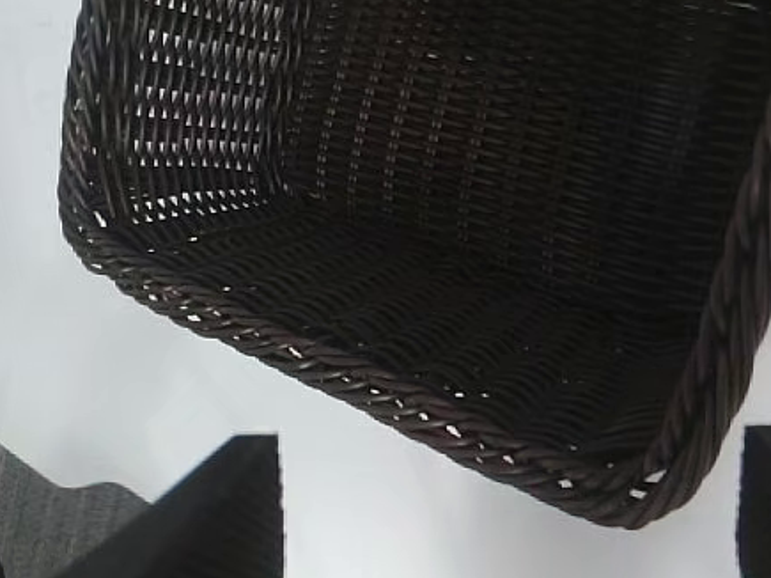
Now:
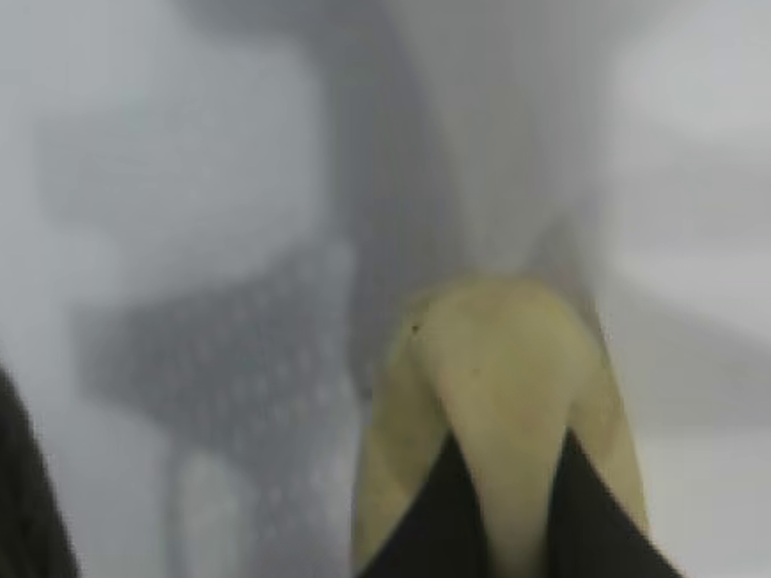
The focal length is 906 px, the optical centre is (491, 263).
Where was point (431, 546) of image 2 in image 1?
on the gripper
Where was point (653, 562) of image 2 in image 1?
on the gripper
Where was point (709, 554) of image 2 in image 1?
out of view
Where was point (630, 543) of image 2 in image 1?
on the gripper
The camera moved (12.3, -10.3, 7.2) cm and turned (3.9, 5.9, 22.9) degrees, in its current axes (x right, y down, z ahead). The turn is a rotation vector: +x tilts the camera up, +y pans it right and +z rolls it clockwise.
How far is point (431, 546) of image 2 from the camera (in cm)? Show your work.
Same point in image 1: it moves with the camera, so can't triangulate
Estimated depth ≈ 8.8 cm
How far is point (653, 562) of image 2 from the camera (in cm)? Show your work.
Same point in image 1: it moves with the camera, so can't triangulate
Estimated depth ≈ 8.6 cm
